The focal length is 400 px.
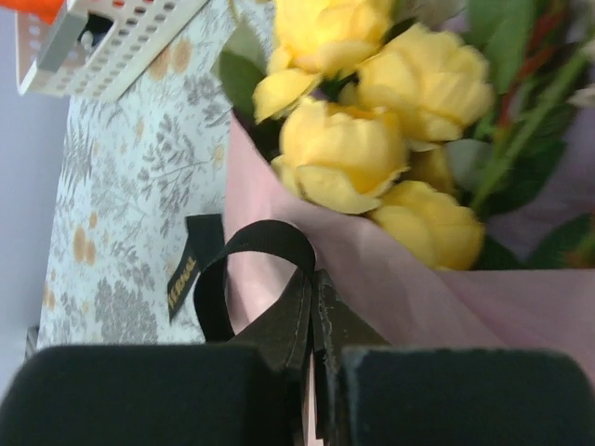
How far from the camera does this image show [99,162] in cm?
46.2

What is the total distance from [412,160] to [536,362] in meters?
0.110

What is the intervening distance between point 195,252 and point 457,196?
8.00 inches

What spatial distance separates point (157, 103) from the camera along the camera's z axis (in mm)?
363

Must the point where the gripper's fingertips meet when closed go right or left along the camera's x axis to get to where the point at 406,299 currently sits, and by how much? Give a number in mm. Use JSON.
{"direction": "right", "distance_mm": 24}

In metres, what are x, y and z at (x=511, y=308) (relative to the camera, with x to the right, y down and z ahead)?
(0.052, 0.021, 0.095)

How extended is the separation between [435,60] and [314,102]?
0.039 meters

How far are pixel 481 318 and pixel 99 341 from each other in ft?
1.475

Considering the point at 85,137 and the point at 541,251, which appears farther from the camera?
the point at 85,137

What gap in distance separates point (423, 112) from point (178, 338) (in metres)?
0.277

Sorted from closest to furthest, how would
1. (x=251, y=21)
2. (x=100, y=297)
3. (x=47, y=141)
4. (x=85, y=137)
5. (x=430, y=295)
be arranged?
1. (x=430, y=295)
2. (x=251, y=21)
3. (x=100, y=297)
4. (x=85, y=137)
5. (x=47, y=141)

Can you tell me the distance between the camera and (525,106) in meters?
0.126

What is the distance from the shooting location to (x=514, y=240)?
0.143 metres

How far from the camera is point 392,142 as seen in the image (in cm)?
11.3

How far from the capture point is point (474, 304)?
10.1 centimetres

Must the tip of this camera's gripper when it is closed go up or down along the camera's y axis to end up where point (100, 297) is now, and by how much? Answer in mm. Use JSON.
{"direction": "down", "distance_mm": 62}

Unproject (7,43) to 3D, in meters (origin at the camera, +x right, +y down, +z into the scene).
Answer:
(-0.365, -0.227, 0.522)

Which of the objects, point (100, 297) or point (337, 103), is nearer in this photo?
point (337, 103)

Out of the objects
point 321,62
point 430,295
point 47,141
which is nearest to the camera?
point 430,295

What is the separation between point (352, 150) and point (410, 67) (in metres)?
0.036

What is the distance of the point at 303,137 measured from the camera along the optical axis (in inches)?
4.75

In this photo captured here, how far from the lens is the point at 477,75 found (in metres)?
0.120

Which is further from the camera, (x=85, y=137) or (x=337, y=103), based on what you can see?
(x=85, y=137)

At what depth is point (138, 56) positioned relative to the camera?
0.356 meters

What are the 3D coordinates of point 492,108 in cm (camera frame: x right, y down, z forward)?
(6.3, -3.7, 12.7)

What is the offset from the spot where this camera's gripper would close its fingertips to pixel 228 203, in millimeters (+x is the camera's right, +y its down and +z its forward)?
(-35, -28, 25)

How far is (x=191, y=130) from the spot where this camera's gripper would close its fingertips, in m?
0.214
